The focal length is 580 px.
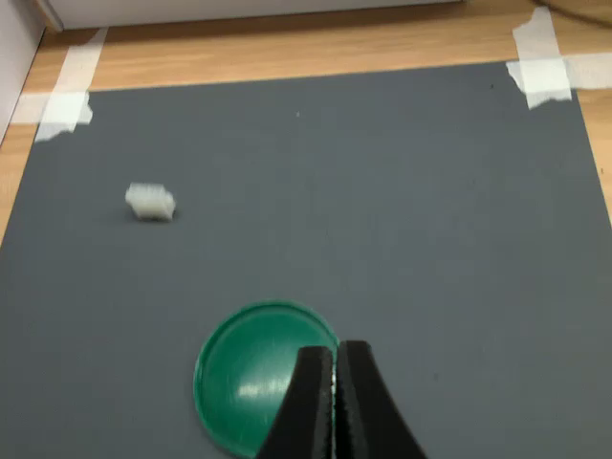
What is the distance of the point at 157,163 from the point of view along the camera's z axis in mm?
420

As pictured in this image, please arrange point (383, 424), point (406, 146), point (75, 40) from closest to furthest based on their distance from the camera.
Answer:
point (383, 424), point (406, 146), point (75, 40)

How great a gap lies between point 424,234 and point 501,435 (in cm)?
12.3

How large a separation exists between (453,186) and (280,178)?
0.116 m

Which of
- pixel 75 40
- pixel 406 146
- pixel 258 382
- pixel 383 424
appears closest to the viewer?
pixel 383 424

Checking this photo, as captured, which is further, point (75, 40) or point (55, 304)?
point (75, 40)

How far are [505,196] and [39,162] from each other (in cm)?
33.2

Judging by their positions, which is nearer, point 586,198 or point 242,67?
point 586,198

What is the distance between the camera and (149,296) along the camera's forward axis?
0.369 metres

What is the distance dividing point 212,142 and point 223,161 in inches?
0.75

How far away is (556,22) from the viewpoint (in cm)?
43.5

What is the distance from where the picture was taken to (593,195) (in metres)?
0.361

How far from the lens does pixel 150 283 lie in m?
0.373

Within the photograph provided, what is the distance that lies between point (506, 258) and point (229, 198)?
183 mm

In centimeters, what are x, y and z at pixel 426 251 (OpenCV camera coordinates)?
(7.3, 1.2, 35.8)

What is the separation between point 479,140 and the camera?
0.393 meters

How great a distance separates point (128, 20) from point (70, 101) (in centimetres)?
8.9

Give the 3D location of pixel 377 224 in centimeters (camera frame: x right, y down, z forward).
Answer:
(4.5, -0.4, 37.1)

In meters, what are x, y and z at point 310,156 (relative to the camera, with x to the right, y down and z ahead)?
(0.002, -0.052, 0.405)

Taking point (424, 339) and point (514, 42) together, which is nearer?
point (424, 339)

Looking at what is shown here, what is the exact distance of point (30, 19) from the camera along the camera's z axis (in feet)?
1.594

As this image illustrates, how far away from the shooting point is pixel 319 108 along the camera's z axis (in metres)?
0.425

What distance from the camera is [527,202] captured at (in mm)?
365
